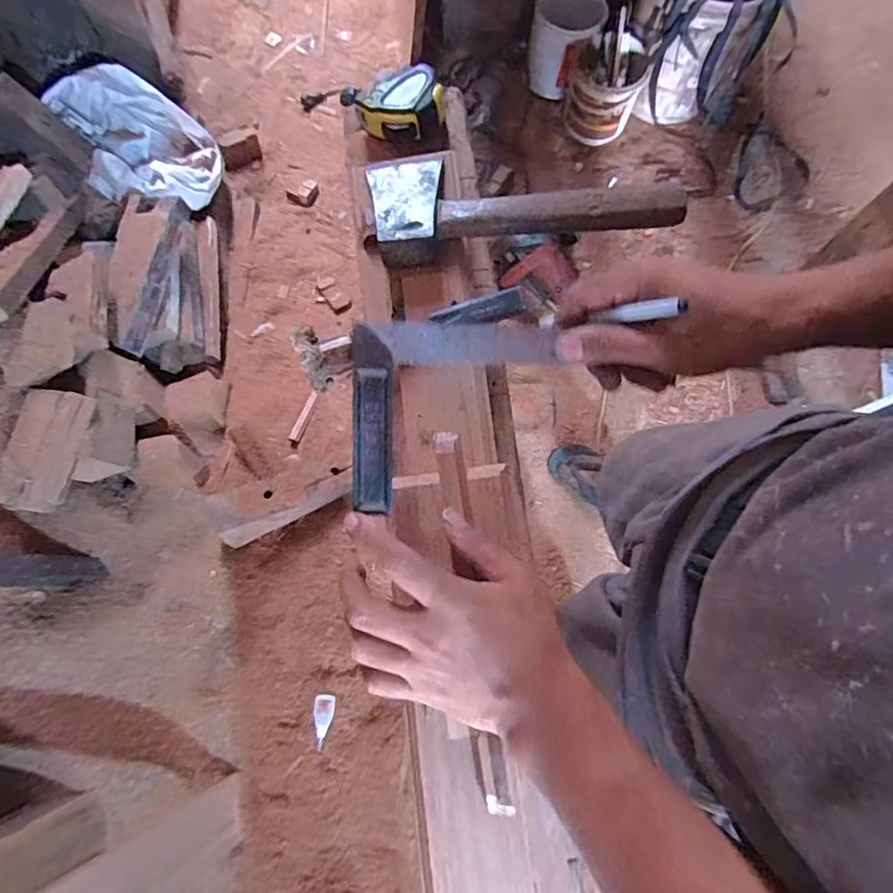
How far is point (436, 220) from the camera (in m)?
0.48
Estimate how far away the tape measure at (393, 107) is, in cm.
56.8
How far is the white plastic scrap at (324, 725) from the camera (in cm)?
94.7
